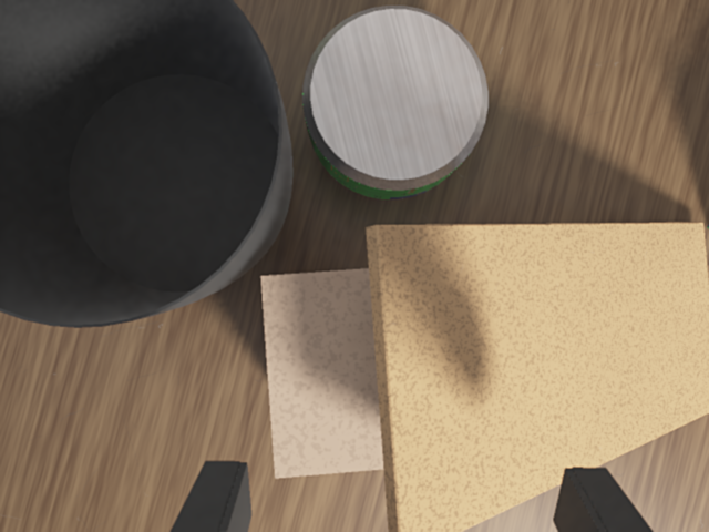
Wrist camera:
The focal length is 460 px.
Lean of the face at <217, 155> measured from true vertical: 90°
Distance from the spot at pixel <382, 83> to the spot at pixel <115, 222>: 15 centimetres
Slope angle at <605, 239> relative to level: 30°
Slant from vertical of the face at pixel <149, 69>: 9°
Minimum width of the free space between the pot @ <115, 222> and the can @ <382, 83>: 1 centimetre
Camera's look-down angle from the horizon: 88°
